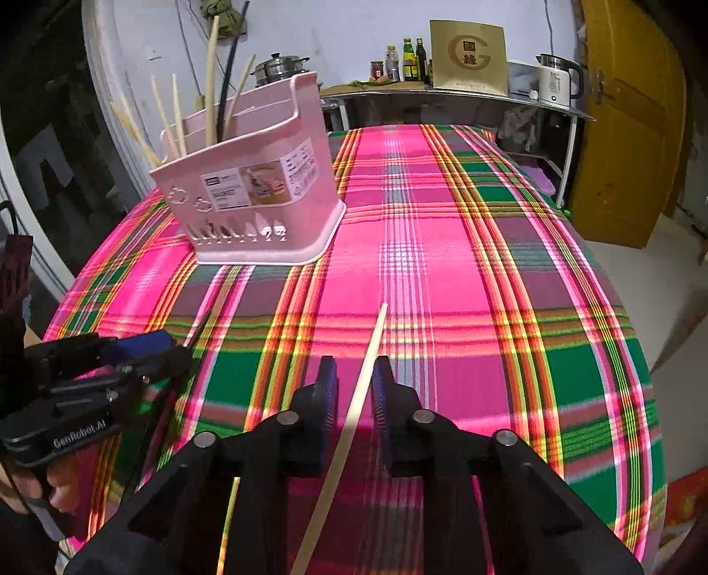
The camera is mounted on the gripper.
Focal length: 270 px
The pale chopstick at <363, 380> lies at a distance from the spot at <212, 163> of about 6.9 in.
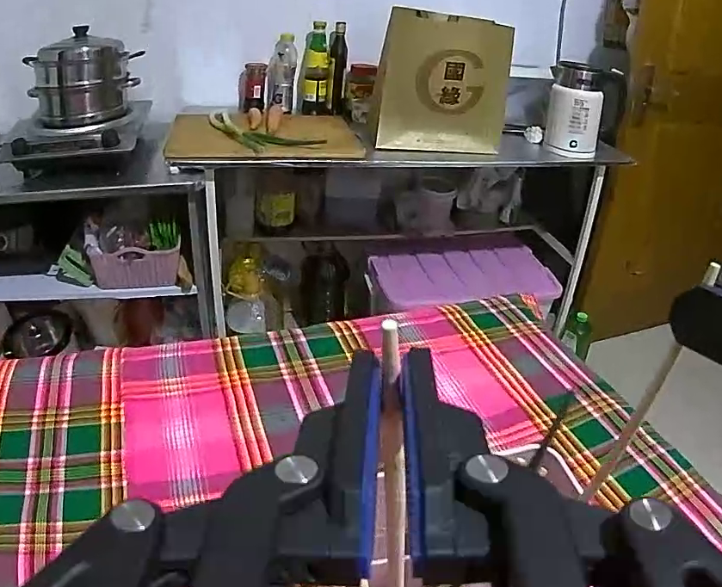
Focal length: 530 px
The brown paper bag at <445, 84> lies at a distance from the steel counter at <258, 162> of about 17.3 in.
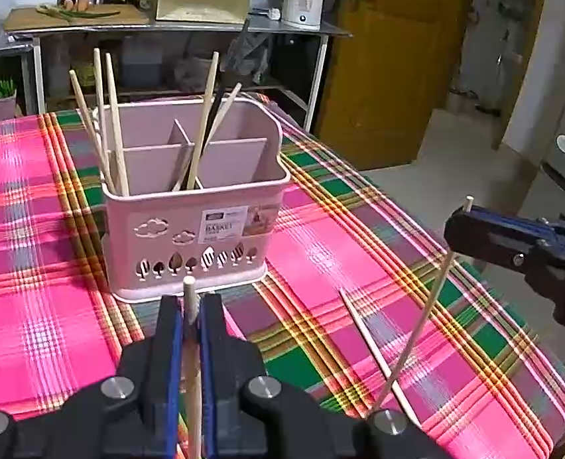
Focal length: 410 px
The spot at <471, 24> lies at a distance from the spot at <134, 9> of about 126.4 in.
